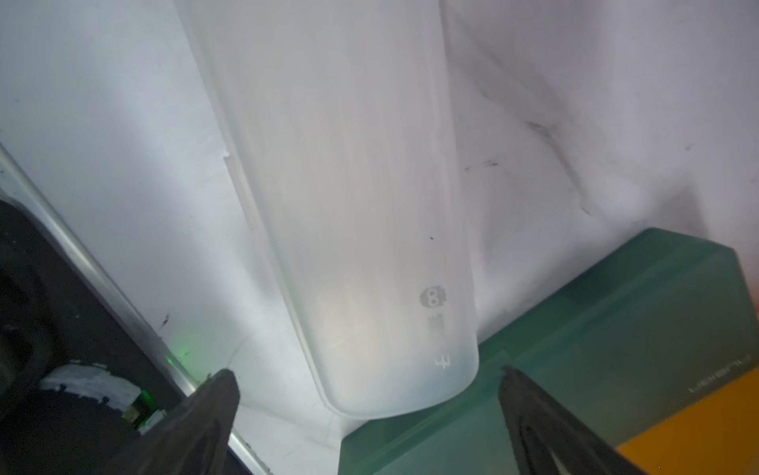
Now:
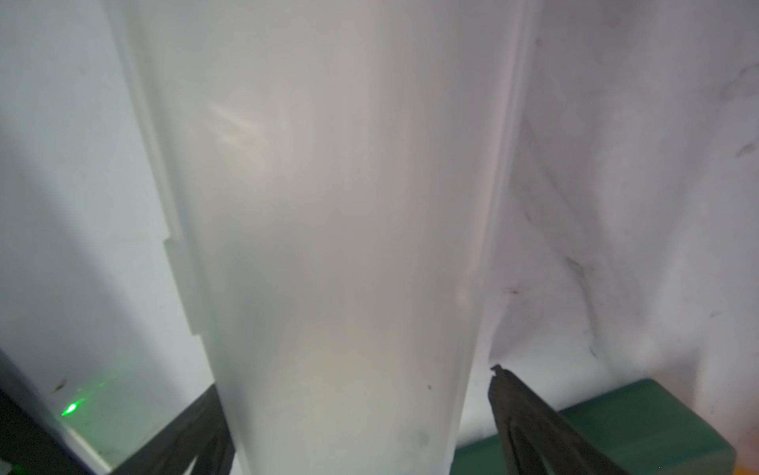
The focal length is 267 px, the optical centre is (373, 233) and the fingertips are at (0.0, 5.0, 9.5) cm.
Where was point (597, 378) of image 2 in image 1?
[598, 236]
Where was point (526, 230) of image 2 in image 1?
[485, 107]
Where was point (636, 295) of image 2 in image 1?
[604, 146]
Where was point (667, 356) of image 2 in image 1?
[660, 200]
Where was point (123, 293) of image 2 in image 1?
[201, 229]
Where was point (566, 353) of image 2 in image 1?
[559, 219]
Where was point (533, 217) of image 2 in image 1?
[488, 92]
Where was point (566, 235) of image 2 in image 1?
[520, 103]
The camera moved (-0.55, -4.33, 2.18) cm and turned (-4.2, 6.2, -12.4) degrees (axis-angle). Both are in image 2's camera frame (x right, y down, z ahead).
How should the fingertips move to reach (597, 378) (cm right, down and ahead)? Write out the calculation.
Match in image 1: (598, 236)
Lens distortion: small, but non-square pixels can throw off triangulation
Estimated depth ~ 11.0 cm
Right of the camera ~ 9.3 cm
Down from the camera ~ 5.6 cm
Offset = (right, down, depth) - fingertips = (9.3, 5.6, 11.0) - (0.0, 5.0, 9.5) = (9.3, 0.6, 1.5) cm
Between the fingers? no
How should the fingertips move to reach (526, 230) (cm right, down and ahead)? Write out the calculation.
Match in image 1: (485, 107)
Lens distortion: small, but non-square pixels can throw off triangulation
Estimated depth ~ 8.3 cm
Right of the camera = (x - centre x) * depth / focal length = (526 - 373) * 8.3 / 267 = 4.8 cm
Down from the camera = (y - centre y) * depth / focal length = (230 - 233) * 8.3 / 267 = -0.1 cm
Offset = (right, down, depth) - fingertips = (4.8, -0.1, 8.3) - (0.0, 5.0, 9.5) = (4.8, -5.1, -1.2) cm
Between the fingers? no
